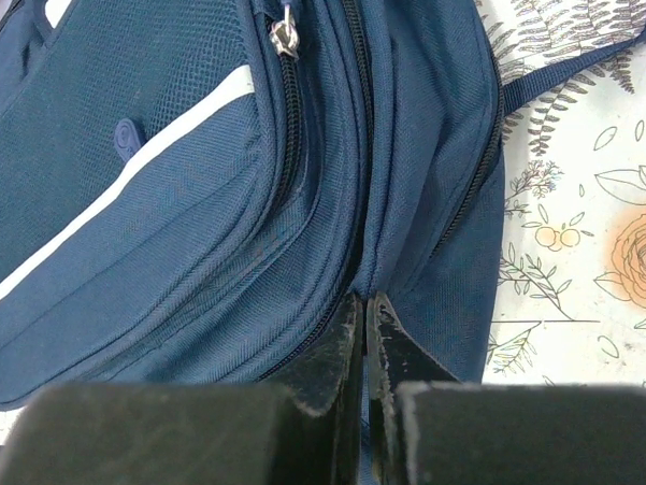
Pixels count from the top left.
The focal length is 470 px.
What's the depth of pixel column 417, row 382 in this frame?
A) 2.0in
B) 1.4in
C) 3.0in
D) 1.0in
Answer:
C
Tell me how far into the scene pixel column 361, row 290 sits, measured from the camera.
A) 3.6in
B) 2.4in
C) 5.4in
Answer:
C
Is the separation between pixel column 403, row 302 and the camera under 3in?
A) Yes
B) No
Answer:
B
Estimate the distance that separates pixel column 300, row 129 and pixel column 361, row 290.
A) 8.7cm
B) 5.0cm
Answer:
B
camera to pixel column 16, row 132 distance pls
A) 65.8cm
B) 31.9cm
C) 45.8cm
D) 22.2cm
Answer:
D
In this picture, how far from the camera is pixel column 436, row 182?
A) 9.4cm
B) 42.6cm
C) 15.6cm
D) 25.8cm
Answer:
C
